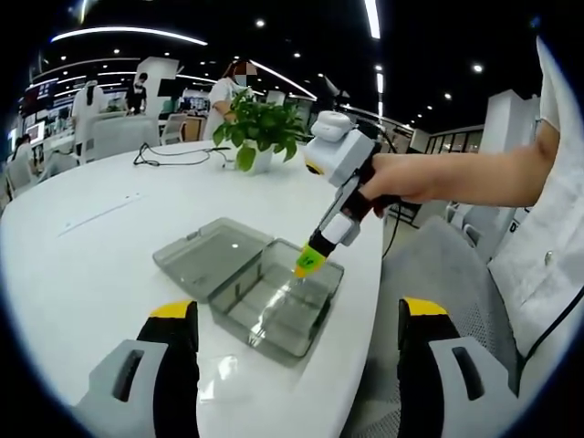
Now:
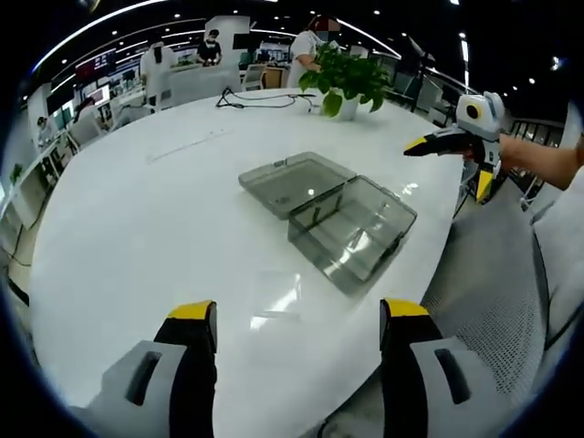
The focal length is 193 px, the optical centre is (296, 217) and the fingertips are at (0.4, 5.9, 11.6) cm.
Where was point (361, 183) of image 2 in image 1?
[281, 247]
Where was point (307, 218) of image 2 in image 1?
[229, 296]
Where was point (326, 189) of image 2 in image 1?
[244, 261]
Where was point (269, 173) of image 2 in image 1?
[184, 248]
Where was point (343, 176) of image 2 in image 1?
[261, 241]
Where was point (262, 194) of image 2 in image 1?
[178, 275]
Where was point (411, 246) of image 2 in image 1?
[344, 303]
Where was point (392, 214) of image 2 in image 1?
[318, 273]
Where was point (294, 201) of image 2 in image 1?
[212, 281]
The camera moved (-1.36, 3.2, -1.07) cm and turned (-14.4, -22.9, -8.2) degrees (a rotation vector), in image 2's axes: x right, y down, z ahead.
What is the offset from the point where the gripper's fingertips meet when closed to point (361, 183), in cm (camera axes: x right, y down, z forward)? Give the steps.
In image 1: (281, 247)
Lens distortion: too large to triangulate
Depth by eye: about 30.4 cm
Right of the camera: about 10.9 cm
Down from the camera: about -5.7 cm
Offset = (right, down, depth) - fingertips = (10.9, -5.7, 30.4) - (0.4, 5.9, 11.6) = (10.5, -11.6, 18.8) cm
Would closing now pinch that exact spot? no
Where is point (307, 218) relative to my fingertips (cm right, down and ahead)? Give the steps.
In image 1: (229, 296)
Lens distortion: too large to triangulate
Depth by eye: about 25.8 cm
Right of the camera = (x - centre x) * depth / focal length = (307 - 296) * 25.8 / 193 = 1.5 cm
Down from the camera = (y - centre y) * depth / focal length = (218 - 217) * 25.8 / 193 = 0.1 cm
Offset = (right, down, depth) - fingertips = (1.5, 0.1, 25.8) - (0.4, 5.9, 11.6) = (1.1, -5.8, 14.2) cm
Would closing now pinch that exact spot? no
